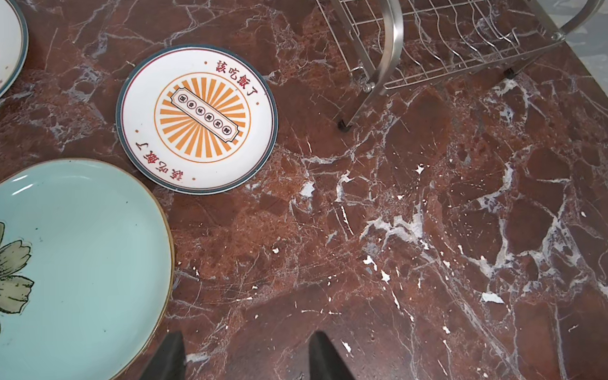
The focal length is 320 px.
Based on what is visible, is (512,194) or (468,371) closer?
(468,371)

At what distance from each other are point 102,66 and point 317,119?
10.65 inches

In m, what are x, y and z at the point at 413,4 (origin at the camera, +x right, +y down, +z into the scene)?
(0.174, -0.285, 0.541)

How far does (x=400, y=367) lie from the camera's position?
0.359m

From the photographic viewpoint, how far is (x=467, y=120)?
497mm

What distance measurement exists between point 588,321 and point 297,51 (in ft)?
1.541

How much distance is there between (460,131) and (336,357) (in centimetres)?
46.3

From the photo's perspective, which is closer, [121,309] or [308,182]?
[121,309]

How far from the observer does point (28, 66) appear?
0.310 metres

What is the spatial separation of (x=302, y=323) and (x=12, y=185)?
0.308 metres

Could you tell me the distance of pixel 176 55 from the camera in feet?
1.179

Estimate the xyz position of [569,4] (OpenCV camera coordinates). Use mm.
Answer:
(481, -325, 661)

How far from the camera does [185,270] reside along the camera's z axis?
0.312 m

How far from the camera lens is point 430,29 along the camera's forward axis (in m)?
0.534

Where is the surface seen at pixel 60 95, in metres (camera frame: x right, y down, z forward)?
(-0.274, -0.099, 0.314)

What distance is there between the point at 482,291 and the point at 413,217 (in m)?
0.106

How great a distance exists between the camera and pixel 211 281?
31.8 cm

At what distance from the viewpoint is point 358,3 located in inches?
19.82

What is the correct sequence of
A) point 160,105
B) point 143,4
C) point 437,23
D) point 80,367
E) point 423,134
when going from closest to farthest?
point 80,367 < point 160,105 < point 143,4 < point 423,134 < point 437,23

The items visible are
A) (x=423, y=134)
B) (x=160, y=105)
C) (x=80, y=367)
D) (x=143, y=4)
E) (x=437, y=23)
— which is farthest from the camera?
(x=437, y=23)

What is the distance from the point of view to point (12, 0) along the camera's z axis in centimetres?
30.2

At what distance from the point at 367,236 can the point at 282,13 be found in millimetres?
314
